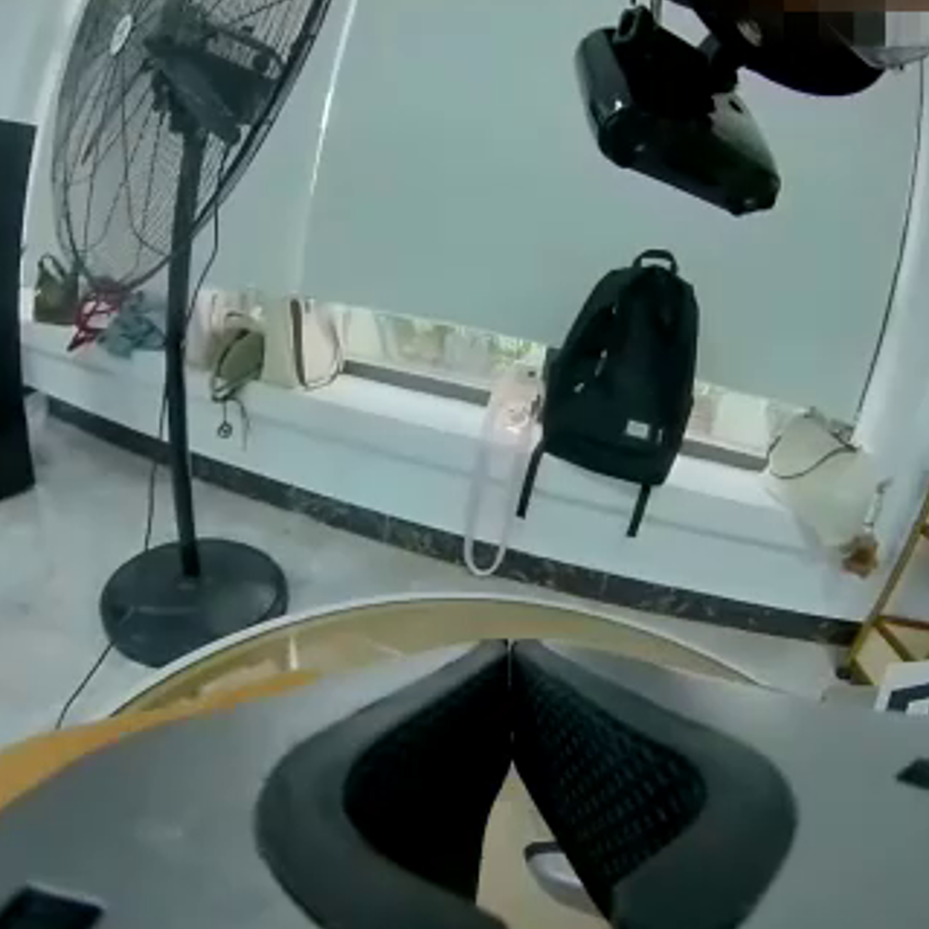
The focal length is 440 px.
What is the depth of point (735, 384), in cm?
104.6
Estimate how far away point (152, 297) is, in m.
1.16
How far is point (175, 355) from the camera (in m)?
0.63
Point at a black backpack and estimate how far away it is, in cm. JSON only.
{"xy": [622, 375], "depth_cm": 93.8}
